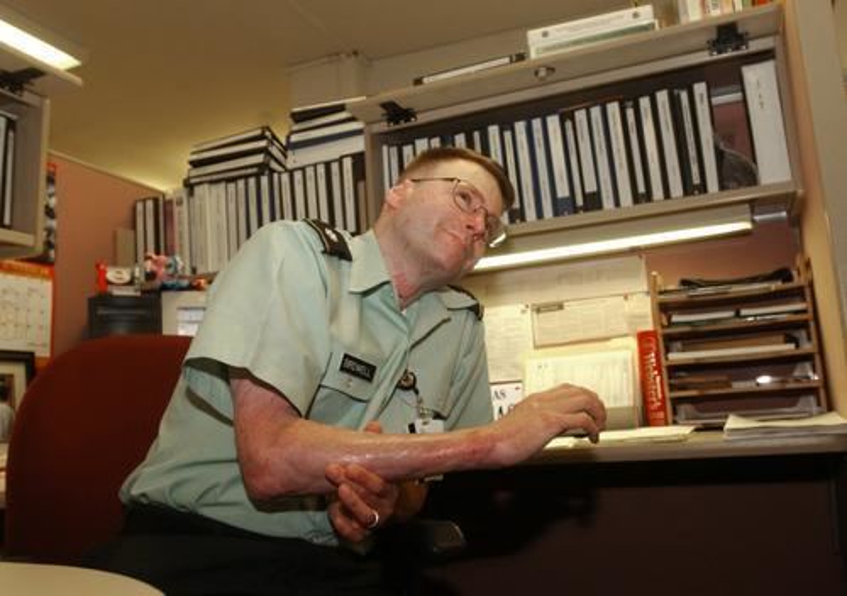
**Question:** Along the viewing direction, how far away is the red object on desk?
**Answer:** 2.81 meters

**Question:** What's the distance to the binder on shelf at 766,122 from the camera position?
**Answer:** 2.77 meters

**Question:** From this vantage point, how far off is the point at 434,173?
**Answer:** 2.56 meters

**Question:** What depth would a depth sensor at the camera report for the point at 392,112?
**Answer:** 3.10 meters

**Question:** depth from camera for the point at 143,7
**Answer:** 3.75 meters

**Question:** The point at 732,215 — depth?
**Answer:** 2.86 meters

